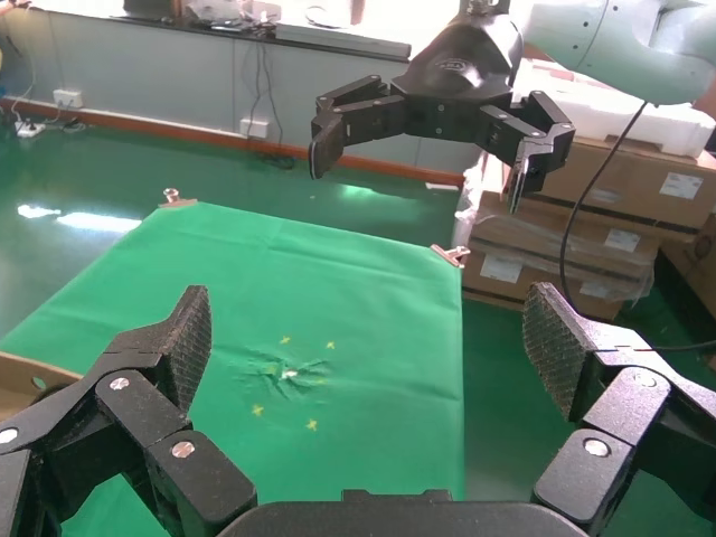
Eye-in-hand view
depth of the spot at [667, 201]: 1.6 meters
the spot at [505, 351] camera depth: 1.8 meters
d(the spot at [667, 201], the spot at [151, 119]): 2.9 meters
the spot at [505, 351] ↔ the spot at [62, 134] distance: 3.1 meters
